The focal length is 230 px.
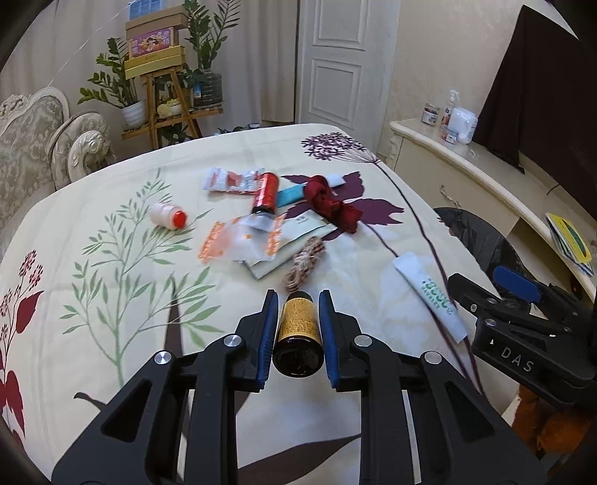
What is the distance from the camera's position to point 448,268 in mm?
187

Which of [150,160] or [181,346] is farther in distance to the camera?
[150,160]

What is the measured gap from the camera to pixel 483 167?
0.64 m

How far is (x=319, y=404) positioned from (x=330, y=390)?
12 millimetres

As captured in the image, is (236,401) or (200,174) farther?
(200,174)

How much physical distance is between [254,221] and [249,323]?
108mm

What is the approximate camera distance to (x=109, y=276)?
166mm

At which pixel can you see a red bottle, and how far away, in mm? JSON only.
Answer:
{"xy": [267, 194], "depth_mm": 220}

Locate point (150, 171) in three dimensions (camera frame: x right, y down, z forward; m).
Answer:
(-0.235, -0.109, 0.295)

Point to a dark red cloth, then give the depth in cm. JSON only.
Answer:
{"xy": [330, 203], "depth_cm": 21.8}

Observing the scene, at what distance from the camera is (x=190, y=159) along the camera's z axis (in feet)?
1.03

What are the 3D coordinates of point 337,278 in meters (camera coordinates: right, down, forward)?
(0.030, 0.030, 0.184)

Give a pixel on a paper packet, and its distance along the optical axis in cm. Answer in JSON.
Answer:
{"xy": [299, 239], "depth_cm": 19.9}

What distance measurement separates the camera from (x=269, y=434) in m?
0.10

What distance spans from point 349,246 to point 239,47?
6.352 ft

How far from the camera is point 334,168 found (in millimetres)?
297

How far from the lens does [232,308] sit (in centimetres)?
16.1

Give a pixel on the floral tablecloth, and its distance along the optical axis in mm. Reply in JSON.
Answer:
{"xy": [112, 299], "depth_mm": 152}

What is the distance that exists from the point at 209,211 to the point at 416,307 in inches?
8.64

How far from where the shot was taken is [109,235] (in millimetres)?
203

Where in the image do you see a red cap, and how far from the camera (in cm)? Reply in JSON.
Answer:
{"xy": [180, 218], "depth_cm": 20.8}

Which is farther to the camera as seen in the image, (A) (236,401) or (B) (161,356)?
(A) (236,401)

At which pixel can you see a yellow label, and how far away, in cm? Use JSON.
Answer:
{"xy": [299, 332], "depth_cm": 9.2}
